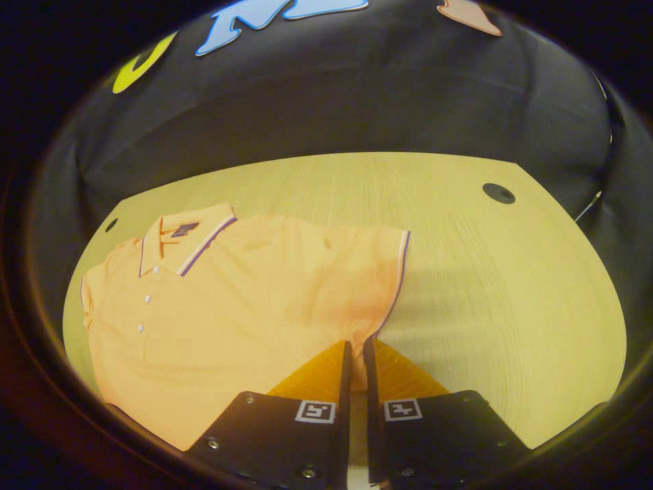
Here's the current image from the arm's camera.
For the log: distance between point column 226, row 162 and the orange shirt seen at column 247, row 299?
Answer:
That's roughly 39 centimetres.
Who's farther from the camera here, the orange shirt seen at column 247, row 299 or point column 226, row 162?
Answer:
Point column 226, row 162 is more distant.
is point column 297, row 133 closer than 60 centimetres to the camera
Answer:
yes
